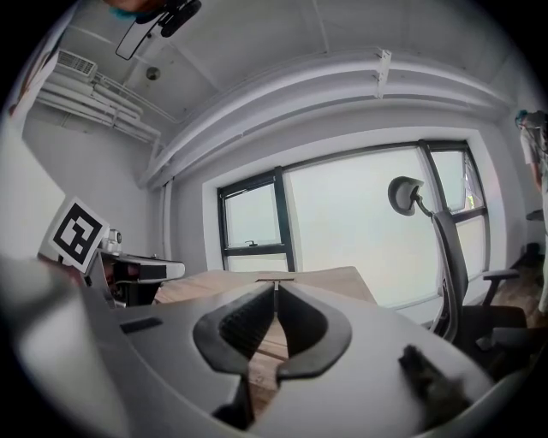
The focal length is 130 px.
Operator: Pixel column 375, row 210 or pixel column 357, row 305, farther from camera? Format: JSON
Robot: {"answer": "pixel column 375, row 210"}
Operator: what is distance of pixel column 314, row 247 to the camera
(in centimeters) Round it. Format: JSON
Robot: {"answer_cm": 130}
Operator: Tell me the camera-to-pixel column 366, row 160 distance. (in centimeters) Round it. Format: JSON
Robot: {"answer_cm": 114}
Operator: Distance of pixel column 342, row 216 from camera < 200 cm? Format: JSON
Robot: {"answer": true}
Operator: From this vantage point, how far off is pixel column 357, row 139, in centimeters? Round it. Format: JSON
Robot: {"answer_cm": 98}
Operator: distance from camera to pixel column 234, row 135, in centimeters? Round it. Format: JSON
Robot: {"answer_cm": 106}
